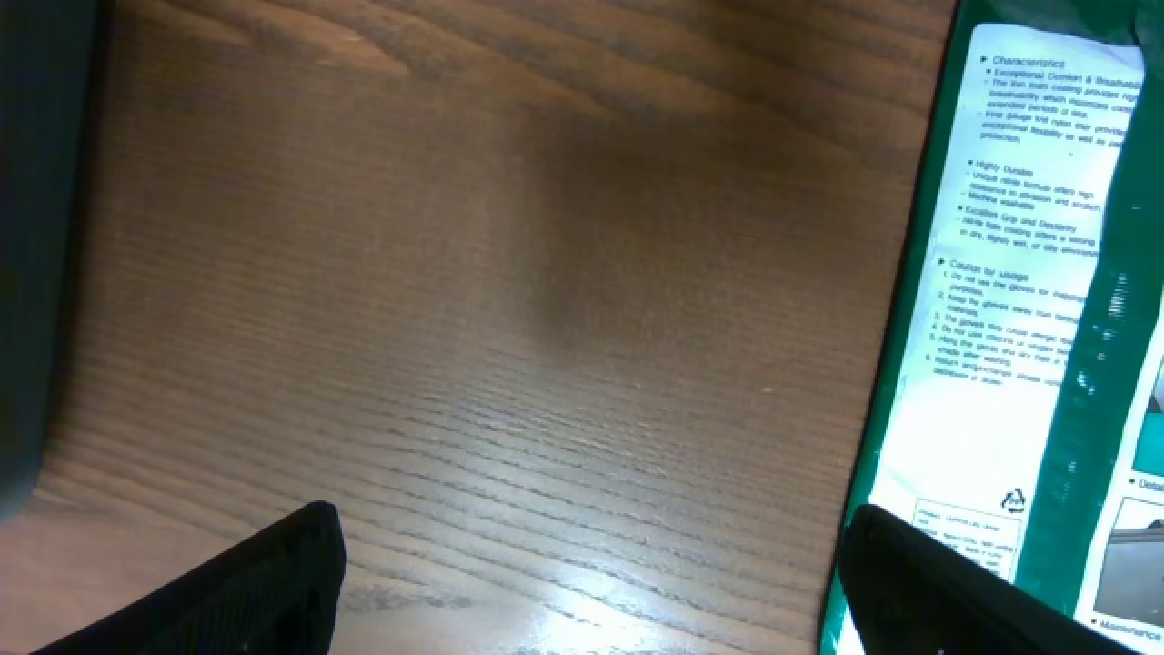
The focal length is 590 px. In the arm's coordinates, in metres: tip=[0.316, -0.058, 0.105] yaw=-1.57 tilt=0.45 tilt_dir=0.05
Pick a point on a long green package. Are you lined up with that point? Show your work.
Long green package: at (1012, 457)
Going straight down, the gripper lands at: (590, 421)
Gap right in the image ≈ 0.138 m
Gap up in the image ≈ -0.007 m
Image right, in the arm's axes = (cos(yaw), sin(yaw)) = (cos(-1.57), sin(-1.57)) = (0.001, -1.000)
Image up, in the arm's axes = (-sin(yaw), cos(yaw)) = (1.000, 0.001)
Move = gap right * image right + gap up * image up = 0.138 * (0.001, -1.000) + (-0.007) * (1.000, 0.001) = (-0.007, -0.138) m
New position = tip + move = (0.316, -0.058) + (-0.007, -0.138) = (0.309, -0.196) m
Length of the move = sqrt((-0.007)^2 + (-0.138)^2) = 0.138 m
Lined up (within 0.02 m)? 0.138 >= 0.02, so no
